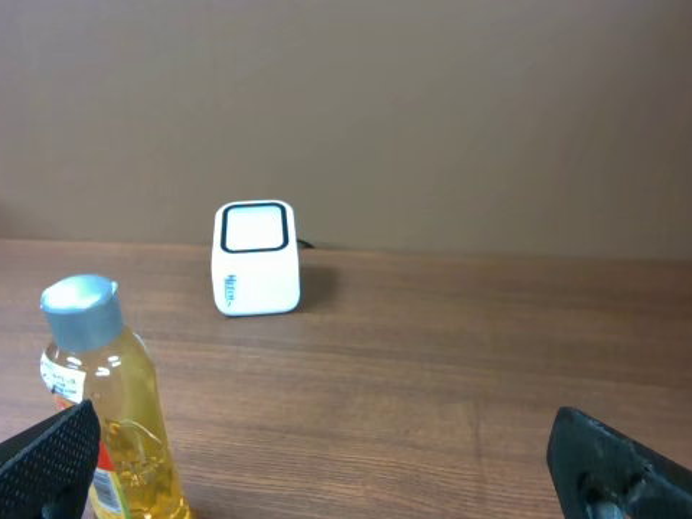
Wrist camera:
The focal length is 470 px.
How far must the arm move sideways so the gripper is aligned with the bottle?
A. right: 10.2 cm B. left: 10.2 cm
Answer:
B
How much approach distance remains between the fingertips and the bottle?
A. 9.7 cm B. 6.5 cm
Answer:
A
